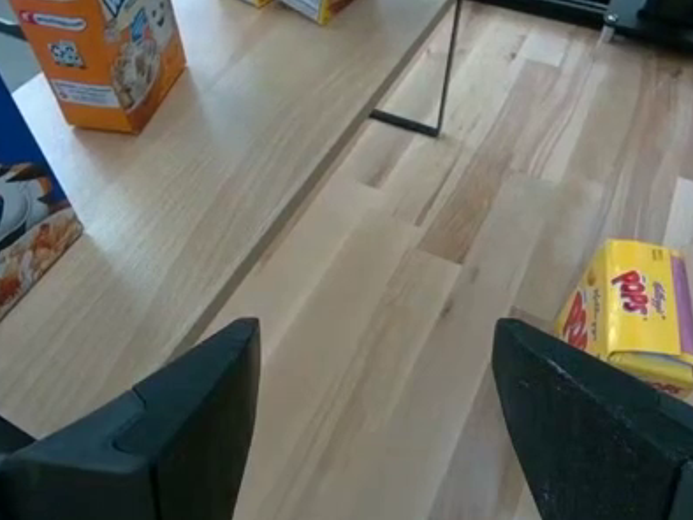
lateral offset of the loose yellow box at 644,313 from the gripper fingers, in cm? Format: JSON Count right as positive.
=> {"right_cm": 13.3}
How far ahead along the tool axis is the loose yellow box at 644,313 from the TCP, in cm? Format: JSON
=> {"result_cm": 13.9}
